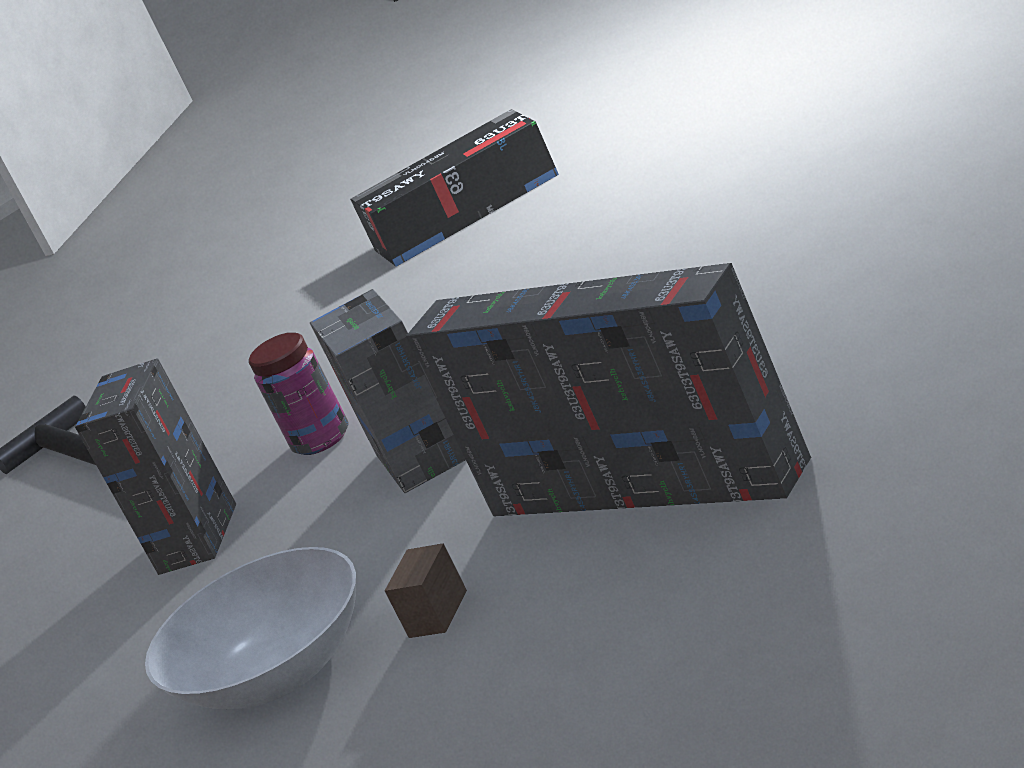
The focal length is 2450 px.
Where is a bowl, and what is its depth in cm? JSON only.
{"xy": [256, 630], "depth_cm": 206.5}
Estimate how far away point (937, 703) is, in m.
1.633
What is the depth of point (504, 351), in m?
1.974
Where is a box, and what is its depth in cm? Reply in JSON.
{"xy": [388, 390], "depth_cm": 215.7}
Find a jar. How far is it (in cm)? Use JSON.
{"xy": [298, 394], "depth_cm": 230.3}
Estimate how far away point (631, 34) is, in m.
2.990
